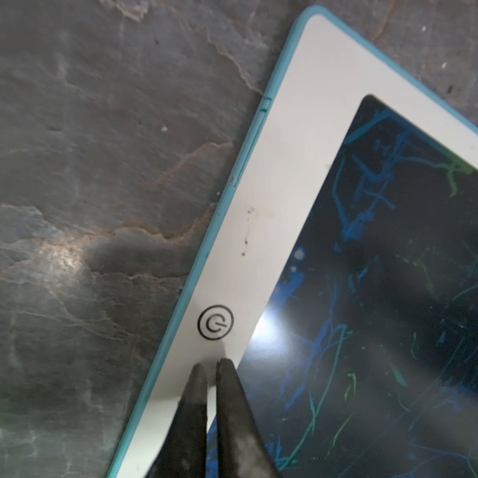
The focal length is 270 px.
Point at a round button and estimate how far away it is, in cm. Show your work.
Location: (217, 319)
Edges: (198, 322), (233, 322)
Span in the image = 233 - 198 = 35 px
Real span: about 1.2 cm
Depth = focal length * real span / span in the image = 270 * 1.2 / 35 = 9.3 cm
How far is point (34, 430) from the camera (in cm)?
9.1
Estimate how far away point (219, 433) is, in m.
0.071
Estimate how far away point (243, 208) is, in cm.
8.5
